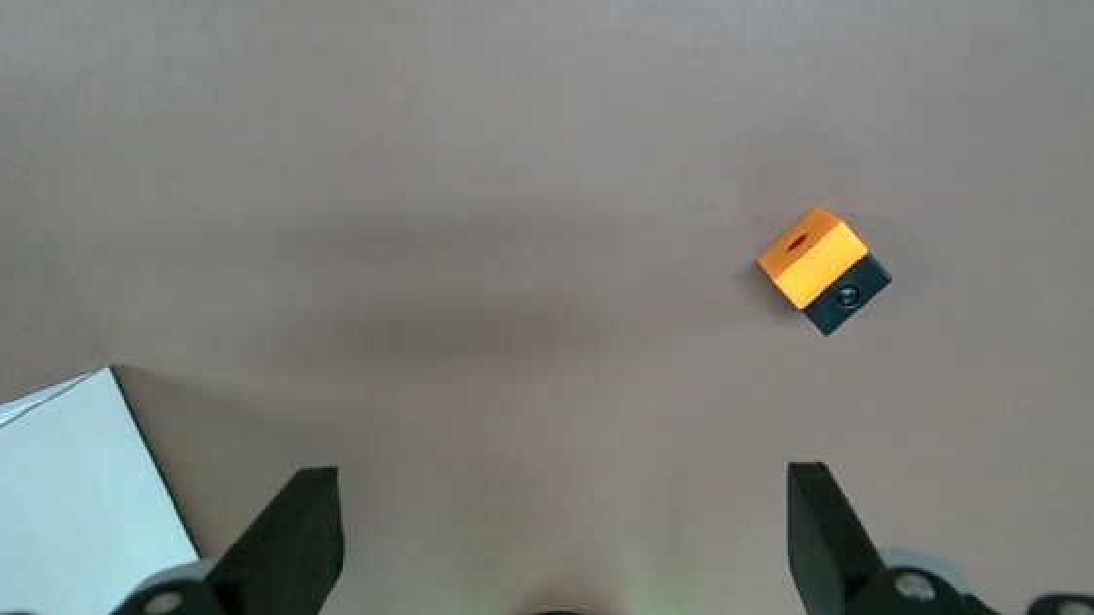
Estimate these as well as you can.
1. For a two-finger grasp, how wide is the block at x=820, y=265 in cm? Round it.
9
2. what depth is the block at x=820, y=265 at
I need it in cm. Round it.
59
